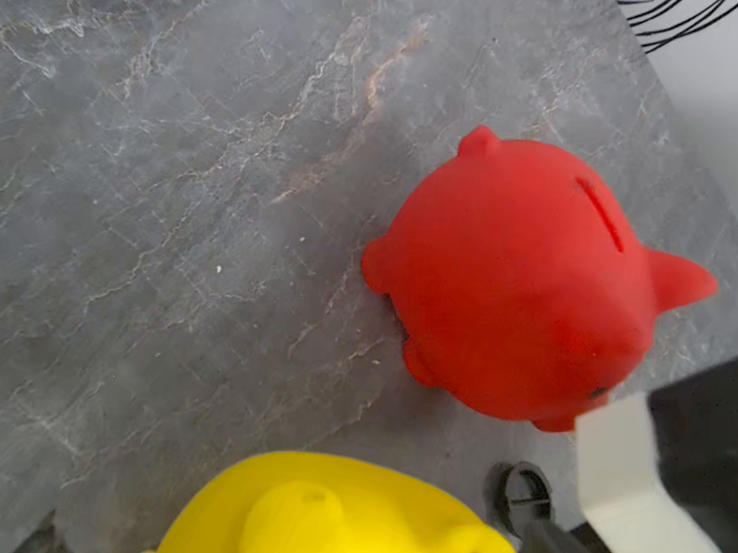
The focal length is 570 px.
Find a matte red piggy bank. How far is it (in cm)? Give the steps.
Location: (527, 287)
Opposite edges: (435, 386), (608, 191)
Size in pixels = √((608 − 435)² + (386 − 191)²) = 261 px
Actual size ≈ 10.6 cm
Depth = focal length × actual size ÷ size in pixels = 570 × 10.6 ÷ 261 = 23.1 cm
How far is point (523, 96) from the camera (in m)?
0.404
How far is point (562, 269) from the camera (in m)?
0.209
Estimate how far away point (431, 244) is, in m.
0.238
